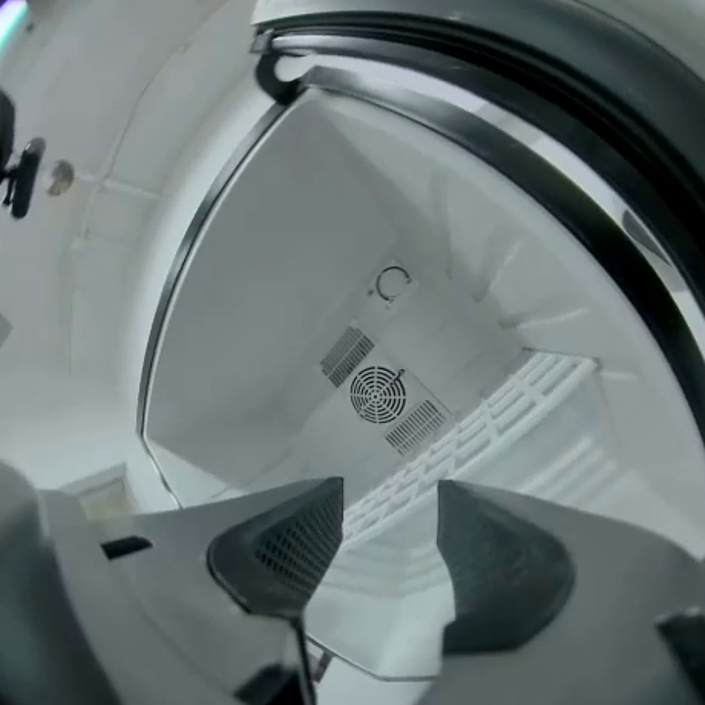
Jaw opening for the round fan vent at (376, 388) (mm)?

79 mm

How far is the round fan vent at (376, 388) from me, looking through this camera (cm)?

32.4 cm

